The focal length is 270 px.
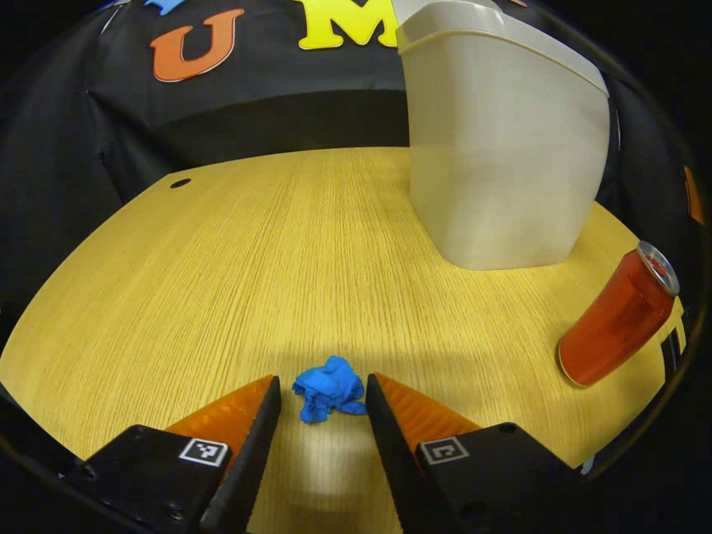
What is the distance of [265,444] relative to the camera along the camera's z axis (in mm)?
90

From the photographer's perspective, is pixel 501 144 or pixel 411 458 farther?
pixel 501 144

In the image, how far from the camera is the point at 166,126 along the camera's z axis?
18.26 inches

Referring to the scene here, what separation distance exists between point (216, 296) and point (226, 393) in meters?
0.098

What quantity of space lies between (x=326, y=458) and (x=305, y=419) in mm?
29

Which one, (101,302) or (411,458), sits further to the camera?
(101,302)

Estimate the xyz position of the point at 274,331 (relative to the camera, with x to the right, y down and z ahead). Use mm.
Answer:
(-56, 51, 172)

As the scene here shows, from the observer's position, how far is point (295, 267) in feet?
0.748

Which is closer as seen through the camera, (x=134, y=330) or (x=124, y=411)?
(x=124, y=411)

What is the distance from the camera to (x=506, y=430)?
68 mm

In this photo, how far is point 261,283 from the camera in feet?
0.693

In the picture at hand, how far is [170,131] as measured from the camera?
1.565 feet

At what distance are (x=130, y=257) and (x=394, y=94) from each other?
628mm

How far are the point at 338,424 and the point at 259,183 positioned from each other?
42.1 cm

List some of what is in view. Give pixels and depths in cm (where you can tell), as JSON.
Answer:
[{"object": "blue crumpled paper", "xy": [330, 389], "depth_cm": 12.7}, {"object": "wooden desktop", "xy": [264, 251], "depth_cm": 24.7}, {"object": "bin", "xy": [502, 154], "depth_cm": 14.8}, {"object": "red pop can", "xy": [617, 318]}]

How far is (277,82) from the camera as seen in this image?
0.452 m

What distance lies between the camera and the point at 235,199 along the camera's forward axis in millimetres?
360

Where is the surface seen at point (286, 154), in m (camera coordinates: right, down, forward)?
(-0.158, -0.307, 0.556)
